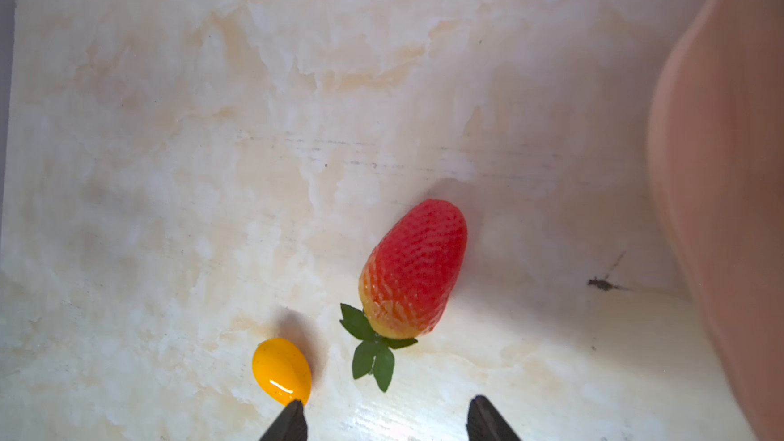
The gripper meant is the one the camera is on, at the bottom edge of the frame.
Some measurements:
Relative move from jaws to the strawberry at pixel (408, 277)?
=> right 0.7 centimeters, up 2.4 centimeters, forward 4.0 centimeters
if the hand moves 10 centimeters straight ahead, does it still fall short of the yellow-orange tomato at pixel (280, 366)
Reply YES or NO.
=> NO
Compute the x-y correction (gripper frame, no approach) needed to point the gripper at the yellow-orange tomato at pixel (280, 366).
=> left 5.8 centimeters, down 3.7 centimeters
